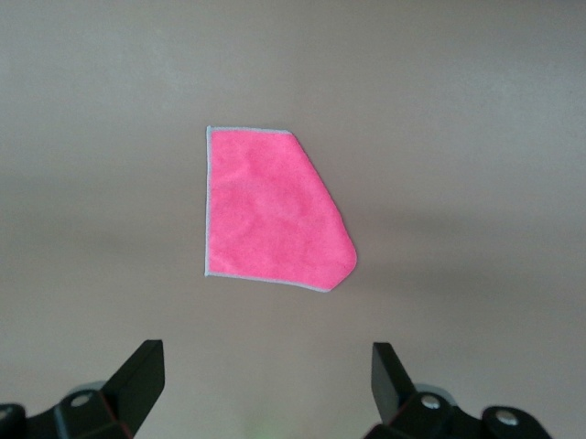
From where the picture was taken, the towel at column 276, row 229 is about 0.543 m away.
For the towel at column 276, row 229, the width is 0.197 m.
